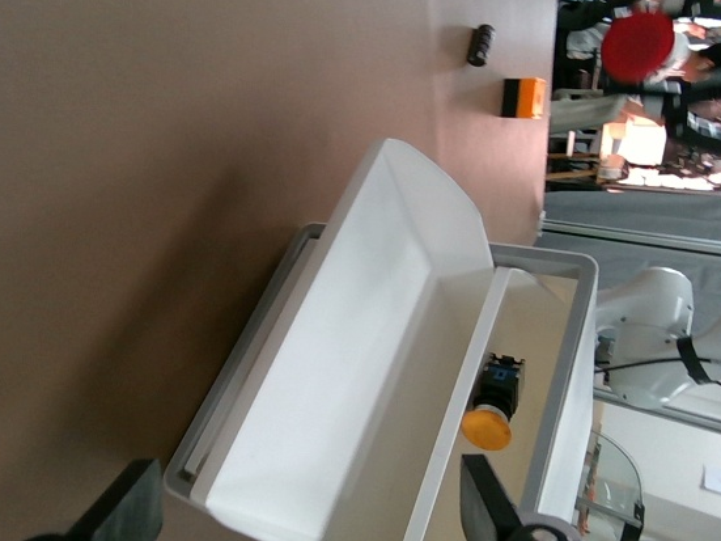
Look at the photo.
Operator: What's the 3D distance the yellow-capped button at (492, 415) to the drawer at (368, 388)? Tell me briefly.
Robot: About 0.096 m.
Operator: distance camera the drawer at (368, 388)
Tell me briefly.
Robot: 0.395 m, roughly.
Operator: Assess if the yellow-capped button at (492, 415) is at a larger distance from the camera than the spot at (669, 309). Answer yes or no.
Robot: no
